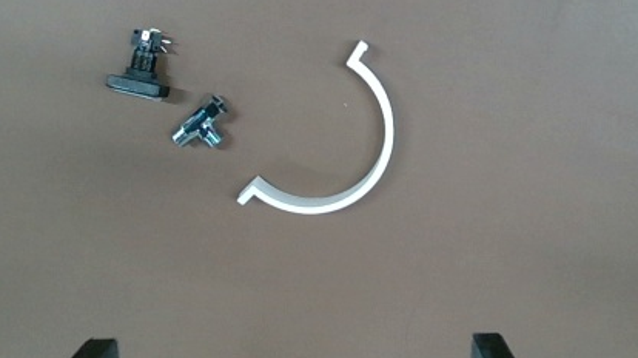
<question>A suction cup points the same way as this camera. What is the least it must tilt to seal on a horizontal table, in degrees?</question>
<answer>18 deg</answer>
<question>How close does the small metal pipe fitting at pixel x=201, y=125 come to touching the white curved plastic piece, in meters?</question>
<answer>0.05 meters</answer>
